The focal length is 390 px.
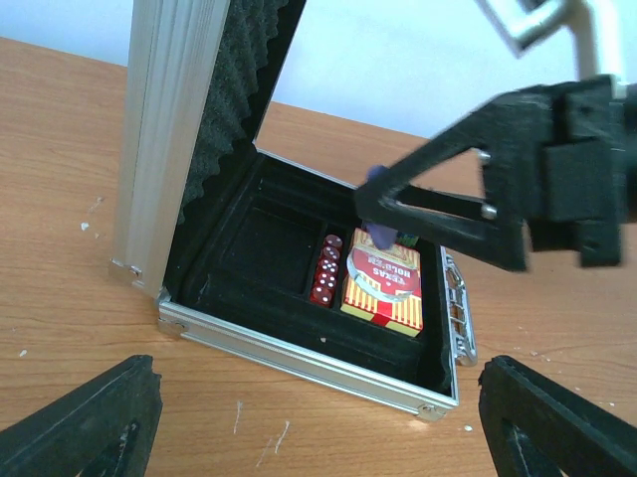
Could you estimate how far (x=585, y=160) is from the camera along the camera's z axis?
0.130 meters

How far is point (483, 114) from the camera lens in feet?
0.465

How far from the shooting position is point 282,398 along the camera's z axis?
257mm

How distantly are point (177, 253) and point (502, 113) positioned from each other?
8.13 inches

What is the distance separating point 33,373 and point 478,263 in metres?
0.408

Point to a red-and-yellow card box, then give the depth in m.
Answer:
(383, 289), 0.309 m

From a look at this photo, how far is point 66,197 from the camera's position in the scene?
315 millimetres

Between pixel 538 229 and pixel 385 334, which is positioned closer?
pixel 538 229

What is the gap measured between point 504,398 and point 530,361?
32.3 cm

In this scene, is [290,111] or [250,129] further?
[290,111]

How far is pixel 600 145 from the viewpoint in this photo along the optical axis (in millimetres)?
127

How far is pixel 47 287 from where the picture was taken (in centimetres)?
25.8

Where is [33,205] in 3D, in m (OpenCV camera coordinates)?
(-0.220, -0.027, 0.300)

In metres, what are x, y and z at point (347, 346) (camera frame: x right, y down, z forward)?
(0.025, 0.081, 0.297)

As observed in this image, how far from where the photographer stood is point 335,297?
0.307 metres

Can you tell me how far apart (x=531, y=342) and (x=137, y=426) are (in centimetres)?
38.5

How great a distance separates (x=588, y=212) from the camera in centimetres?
13.3

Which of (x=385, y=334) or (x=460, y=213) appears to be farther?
(x=385, y=334)
